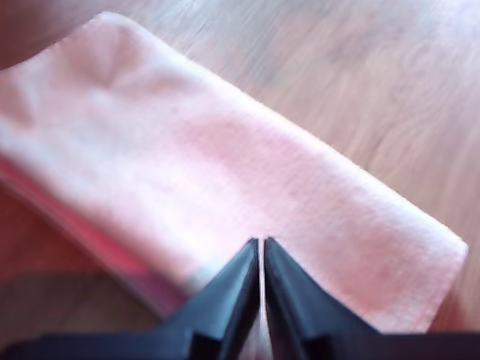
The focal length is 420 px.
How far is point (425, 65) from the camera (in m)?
0.317
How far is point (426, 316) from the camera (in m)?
0.190
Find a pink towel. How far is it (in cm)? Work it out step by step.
Location: (158, 165)
Edges: (142, 295), (262, 105)
Apparent size = sqrt((262 - 142)^2 + (295 - 105)^2) = 225 px
Actual size: about 12.4 cm
Distance = focal length * actual size / apparent size = 420 * 12.4 / 225 = 23.1 cm
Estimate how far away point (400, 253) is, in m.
0.203
